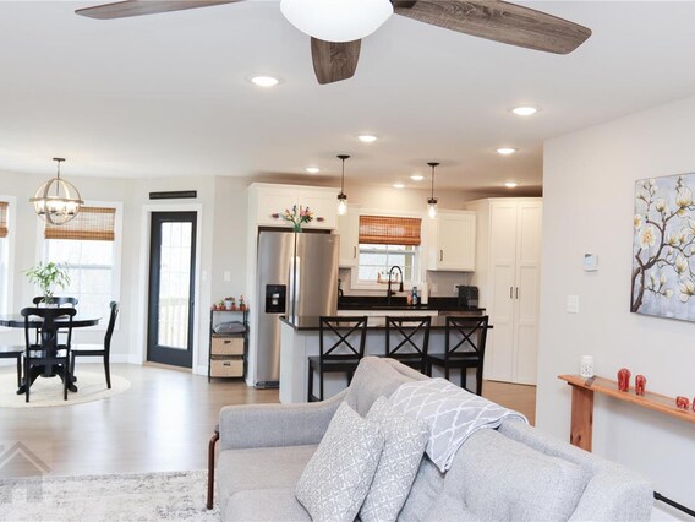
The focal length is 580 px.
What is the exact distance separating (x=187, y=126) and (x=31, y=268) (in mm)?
4358

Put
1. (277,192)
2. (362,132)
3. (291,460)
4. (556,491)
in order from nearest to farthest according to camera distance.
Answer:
(556,491)
(291,460)
(362,132)
(277,192)

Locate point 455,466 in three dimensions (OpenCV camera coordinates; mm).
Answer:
(377, 713, 2015)

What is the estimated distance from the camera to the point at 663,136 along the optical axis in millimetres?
3435

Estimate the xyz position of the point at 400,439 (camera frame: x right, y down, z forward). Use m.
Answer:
(0.20, 0.66, 2.14)

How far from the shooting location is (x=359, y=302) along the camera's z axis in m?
7.27

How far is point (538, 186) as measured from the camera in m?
7.17

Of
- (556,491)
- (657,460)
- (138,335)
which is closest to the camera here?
(556,491)

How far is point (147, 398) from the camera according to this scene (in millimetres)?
5840

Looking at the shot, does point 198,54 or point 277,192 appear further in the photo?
point 277,192

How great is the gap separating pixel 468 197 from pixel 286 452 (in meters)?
5.65

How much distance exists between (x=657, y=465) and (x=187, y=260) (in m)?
5.83

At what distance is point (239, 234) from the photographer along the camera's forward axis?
7.23 m

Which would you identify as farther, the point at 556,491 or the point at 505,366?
the point at 505,366

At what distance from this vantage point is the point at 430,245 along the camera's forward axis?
7539mm

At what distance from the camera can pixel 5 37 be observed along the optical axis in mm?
2730

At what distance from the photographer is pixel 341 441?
2268 millimetres

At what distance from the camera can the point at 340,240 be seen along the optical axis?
23.6 ft

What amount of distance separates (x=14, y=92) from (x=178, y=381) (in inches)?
154

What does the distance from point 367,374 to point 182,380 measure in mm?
4386

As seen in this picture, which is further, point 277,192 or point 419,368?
point 277,192

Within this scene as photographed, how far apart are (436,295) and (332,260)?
1.85 m

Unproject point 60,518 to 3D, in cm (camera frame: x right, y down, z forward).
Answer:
(-153, 137, 313)
